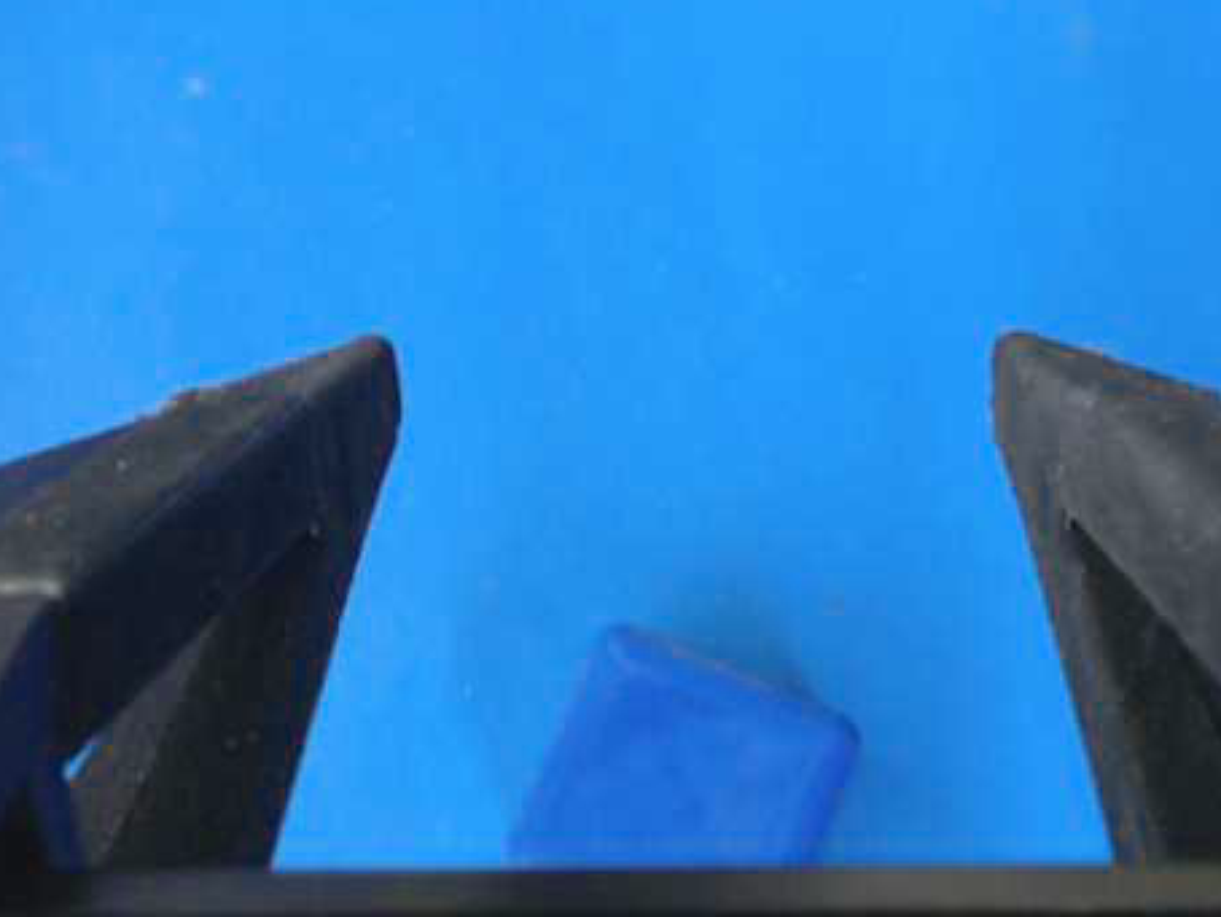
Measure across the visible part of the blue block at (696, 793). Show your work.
Actual size ≈ 3.8 cm
Edge pixels: (561, 739), (818, 843)
Size in the image = √((818 - 561)² + (843 - 739)²) = 277 px
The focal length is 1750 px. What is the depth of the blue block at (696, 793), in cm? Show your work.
Depth = focal length · actual size / size in the image = 1750 · 3.8 / 277 = 24.0 cm
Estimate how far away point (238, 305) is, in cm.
30.0
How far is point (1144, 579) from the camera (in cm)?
11.3
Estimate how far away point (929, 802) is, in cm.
28.2
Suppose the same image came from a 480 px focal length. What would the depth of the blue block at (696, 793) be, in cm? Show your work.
Depth = focal length · actual size / size in the image = 480 · 3.8 / 277 = 6.6 cm
